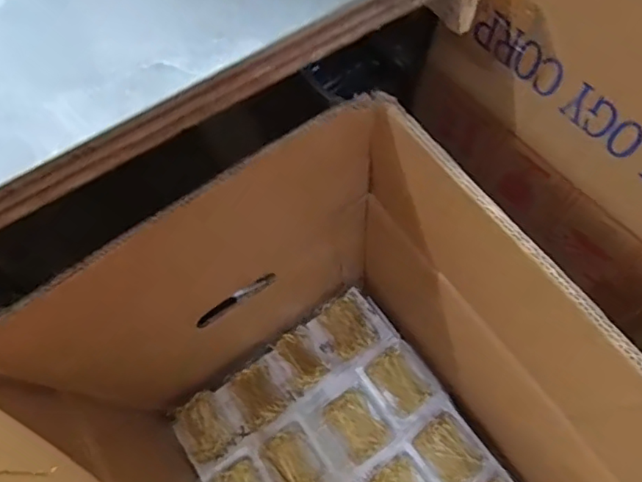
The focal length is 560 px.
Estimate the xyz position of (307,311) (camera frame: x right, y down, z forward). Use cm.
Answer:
(-1.7, 8.8, 69.5)

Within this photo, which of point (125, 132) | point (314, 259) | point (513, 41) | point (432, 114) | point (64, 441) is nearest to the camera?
point (125, 132)

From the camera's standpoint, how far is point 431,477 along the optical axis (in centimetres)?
63.0

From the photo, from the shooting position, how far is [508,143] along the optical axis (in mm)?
456

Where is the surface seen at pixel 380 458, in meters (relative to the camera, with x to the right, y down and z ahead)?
(0.067, 0.246, 0.636)

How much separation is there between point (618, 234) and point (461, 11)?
0.20 meters

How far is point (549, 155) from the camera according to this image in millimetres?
427

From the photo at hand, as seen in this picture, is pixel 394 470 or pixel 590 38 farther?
pixel 394 470

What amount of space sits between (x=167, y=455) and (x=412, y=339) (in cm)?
31.9

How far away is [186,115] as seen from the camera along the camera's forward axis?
311 mm

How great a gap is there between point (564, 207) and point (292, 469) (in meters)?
0.40

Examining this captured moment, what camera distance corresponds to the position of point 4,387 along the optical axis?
15.68 inches

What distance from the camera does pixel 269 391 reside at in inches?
26.79

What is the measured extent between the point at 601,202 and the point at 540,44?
5.00 inches

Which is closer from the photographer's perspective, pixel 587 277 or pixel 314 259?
pixel 587 277

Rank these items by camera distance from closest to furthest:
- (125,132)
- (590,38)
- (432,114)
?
(125,132)
(590,38)
(432,114)

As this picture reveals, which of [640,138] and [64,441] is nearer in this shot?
[640,138]

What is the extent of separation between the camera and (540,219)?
0.47 m

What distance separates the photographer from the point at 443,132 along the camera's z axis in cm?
50.8

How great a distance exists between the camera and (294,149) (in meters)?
0.38

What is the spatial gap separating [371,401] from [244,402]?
0.15 m

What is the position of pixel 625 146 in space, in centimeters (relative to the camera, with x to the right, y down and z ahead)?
(19.8, -6.2, 36.6)

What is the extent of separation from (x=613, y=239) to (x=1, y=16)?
44.2 centimetres
